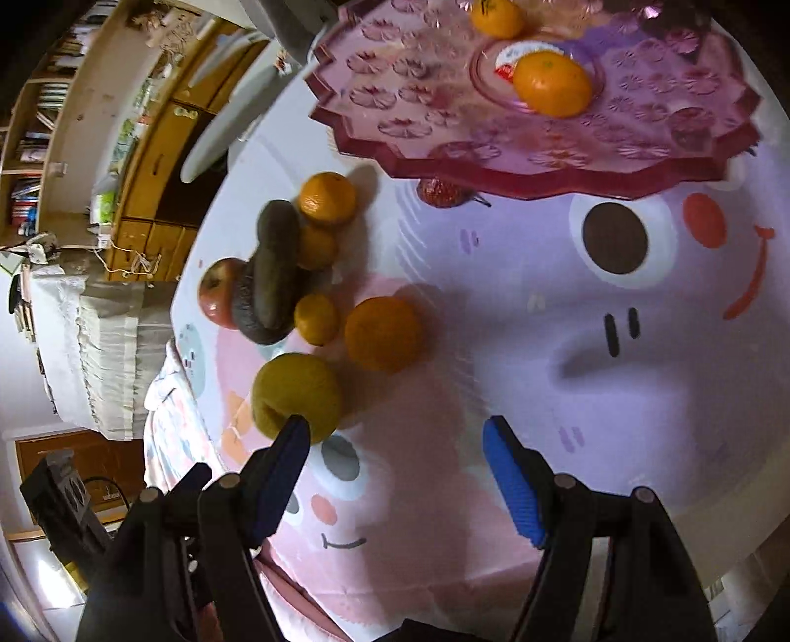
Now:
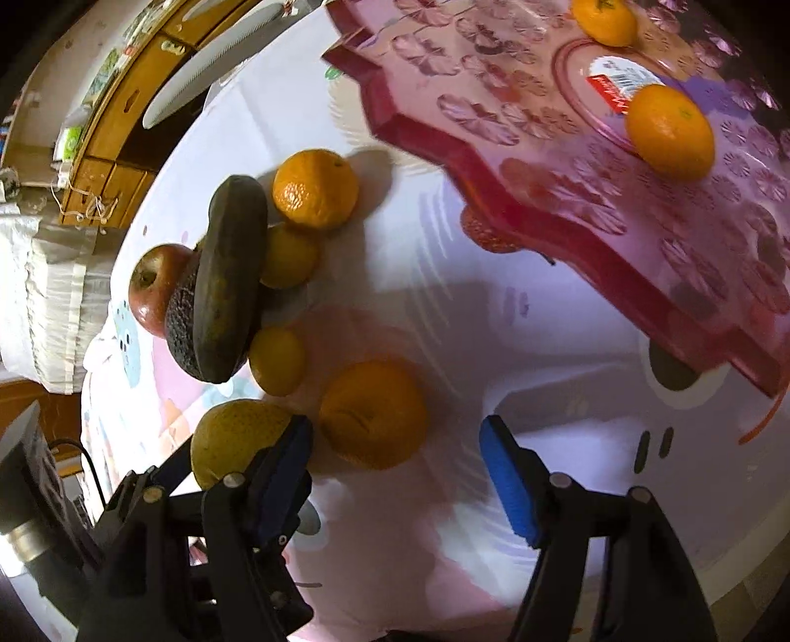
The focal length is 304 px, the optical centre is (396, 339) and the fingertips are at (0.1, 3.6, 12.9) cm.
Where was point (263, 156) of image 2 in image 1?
[288, 185]
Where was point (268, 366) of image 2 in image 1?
[309, 321]
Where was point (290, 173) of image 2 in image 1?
[307, 190]
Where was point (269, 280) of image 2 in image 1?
[305, 264]
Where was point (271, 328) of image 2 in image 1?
[310, 295]
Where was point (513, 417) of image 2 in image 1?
[486, 324]
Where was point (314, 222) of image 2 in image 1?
[330, 219]
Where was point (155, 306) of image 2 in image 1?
[222, 301]
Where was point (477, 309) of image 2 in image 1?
[444, 250]
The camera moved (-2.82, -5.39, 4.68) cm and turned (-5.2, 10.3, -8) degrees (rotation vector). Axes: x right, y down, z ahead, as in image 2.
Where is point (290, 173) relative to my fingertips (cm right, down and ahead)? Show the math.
In image 1: (307, 190)
Lens distortion: too large to triangulate
Estimated depth ≈ 11.0 cm
Right of the camera ≈ -4.5 cm
Down from the camera ≈ -7.1 cm
Offset = (right, down, depth) − fingertips = (-4.5, -7.1, 11.0) − (0.1, 3.6, 12.9) = (-4.6, -10.7, -1.9) cm
Would the fingertips close on that exact spot? no
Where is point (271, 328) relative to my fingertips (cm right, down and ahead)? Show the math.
In image 1: (310, 295)
Lens distortion: small
With the camera's turn undone = (310, 295) rotated by (5.2, -10.3, 8) degrees = (255, 245)
Disparity in y = 245 − 328 = -83 px
Pixels from centre = 245 − 339 = -94 px
Depth = (focal length × move down − pixels from centre × move ahead) / disparity = (304 × (-5.39) − (-94) × 4.68) / (-83) = (-1638.56 − (-439.92)) / (-83) = -1198.64 / (-83) = 14.4 cm
Right of the camera ≈ -6.3 cm
Down from the camera ≈ -0.6 cm
Offset = (right, down, depth) − fingertips = (-6.3, -0.6, 14.4) − (0.1, 3.6, 12.9) = (-6.4, -4.2, 1.5) cm
Would the fingertips close on that exact spot? no
